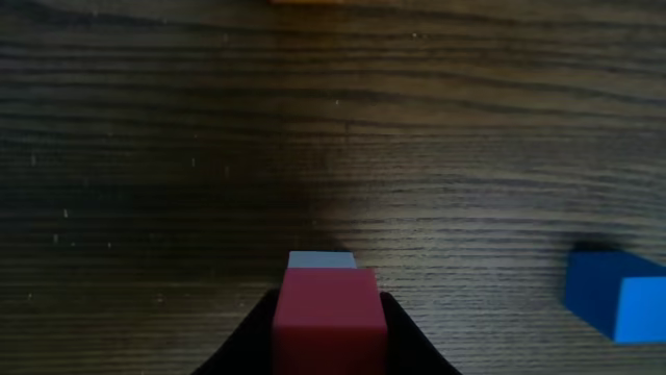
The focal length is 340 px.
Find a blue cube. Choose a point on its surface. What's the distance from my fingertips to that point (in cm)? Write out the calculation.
Where the fingertips would meet: at (326, 313), depth ≈ 9.6 cm
Blue cube: at (616, 281), depth ≈ 12.3 cm
Ahead = object depth - fingertip depth = 12.3 - 9.6 = 2.7 cm
Right of the fingertips ≈ 10.7 cm
Down from the fingertips ≈ -0.1 cm
Distance = sqrt(ahead^2 + right^2 + down^2) = sqrt(2.7^2 + 10.7^2 + (-0.1)^2) = 11.0 cm
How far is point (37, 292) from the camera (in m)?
0.14
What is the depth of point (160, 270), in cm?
13.6
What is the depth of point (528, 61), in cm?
13.2
